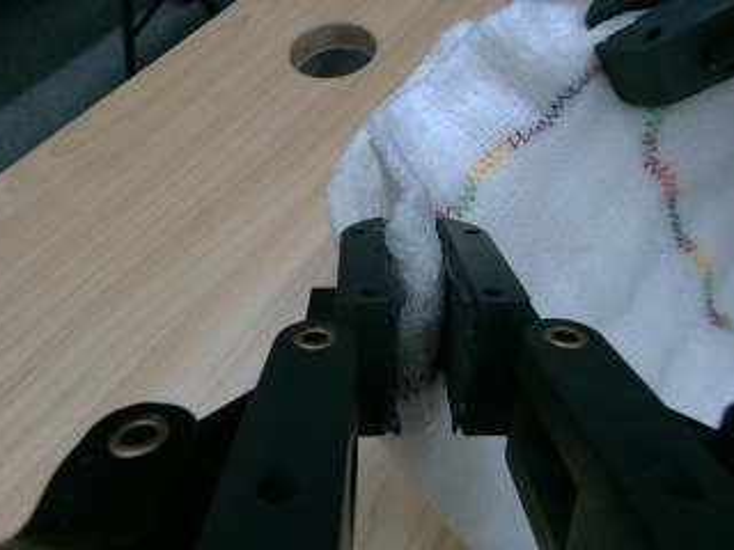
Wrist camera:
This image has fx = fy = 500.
how far away is the point at (147,49) from the camera in this shot
Answer: 133.3 cm.
Taking 5 cm as the threshold, is the point at (420,374) beyond it from the camera?
Answer: Yes.
What is the distance between the camera and the cloth @ (579,195)?
Answer: 11.0 cm.
Tell me how far into the scene the point at (597,168) sits, measured from the camera.
Answer: 11.1 cm.
Checking: how far is the point at (381,53) from my camera right now?
Answer: 27.0 cm.
distance from camera to the point at (365,310)?
Answer: 7.7 cm.
How far would I have to move to get from the cloth @ (579,195) to the point at (147,49) in a straight line?
Answer: 150.0 cm.
depth of the point at (590,374)
Answer: 6.4 cm.
